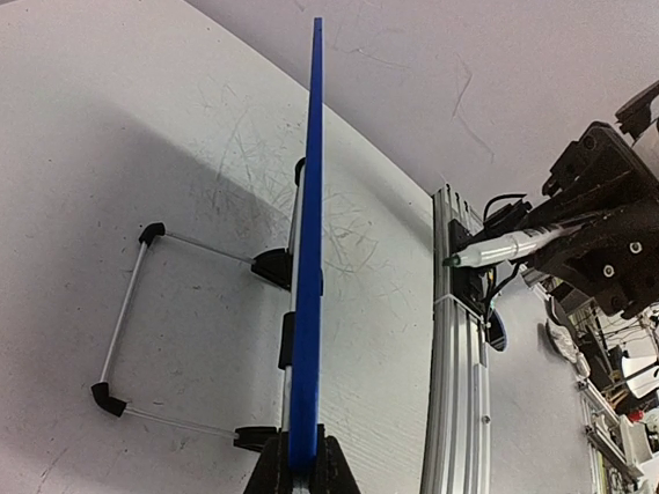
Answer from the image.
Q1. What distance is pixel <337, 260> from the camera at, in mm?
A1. It's roughly 444 mm from the lens.

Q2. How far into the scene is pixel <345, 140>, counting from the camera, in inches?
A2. The depth is 25.1 in.

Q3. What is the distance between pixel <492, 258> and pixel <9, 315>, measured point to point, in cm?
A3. Roughly 27.3 cm in a straight line.

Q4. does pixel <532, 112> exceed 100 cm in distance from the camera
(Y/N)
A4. N.

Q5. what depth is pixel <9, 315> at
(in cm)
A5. 19.2 cm from the camera.

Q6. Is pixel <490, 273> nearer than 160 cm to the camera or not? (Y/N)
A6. Y.

